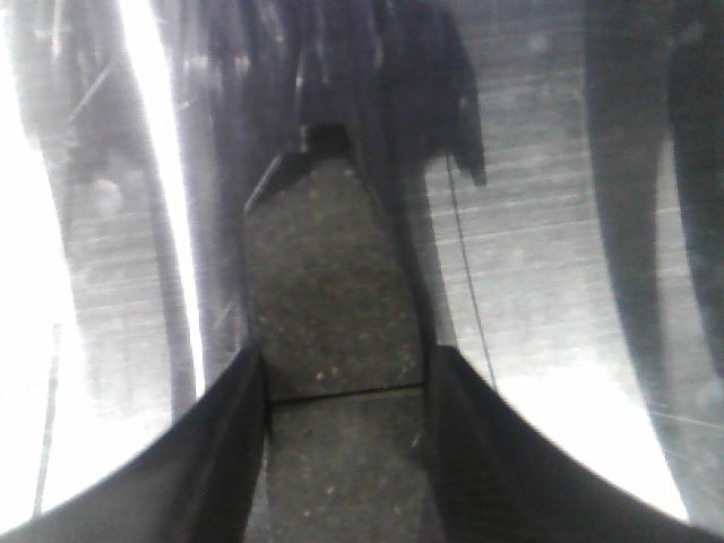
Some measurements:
In camera coordinates, the point at column 270, row 153 has a depth of 14.2 cm.
The camera is separated from the point at column 313, row 353 by 11.0 cm.
The z-distance from the camera to the point at column 378, row 453 is 11.1 cm.
